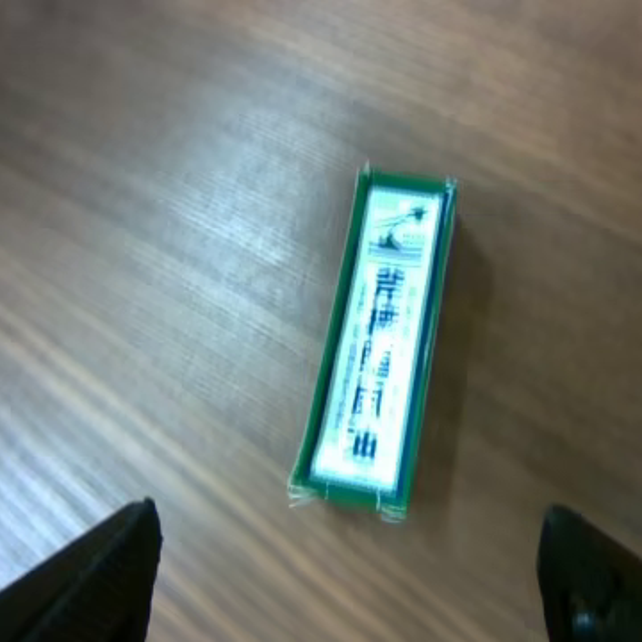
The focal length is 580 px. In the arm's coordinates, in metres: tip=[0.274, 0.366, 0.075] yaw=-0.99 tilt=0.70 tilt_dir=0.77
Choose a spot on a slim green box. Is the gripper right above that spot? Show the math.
Slim green box: at (355, 469)
Spot straight below the gripper: (381, 509)
Offset right in the image ≈ -0.007 m
Offset up in the image ≈ 0.009 m
Image right, in the arm's axes = (cos(yaw), sin(yaw)) = (cos(-0.99), sin(-0.99)) = (0.549, -0.836)
Image up, in the arm's axes = (-sin(yaw), cos(yaw)) = (0.836, 0.549)
Move = offset right × image right + offset up × image up = -0.007 × (0.549, -0.836) + 0.009 × (0.836, 0.549) = (0.004, 0.011) m
Target = tip + move = (0.274, 0.366) + (0.004, 0.011) = (0.278, 0.377) m
Length of the move = √(0.004² + 0.011²) = 0.012 m
Lined up (within 0.02 m)? 0.012 < 0.02, so yes
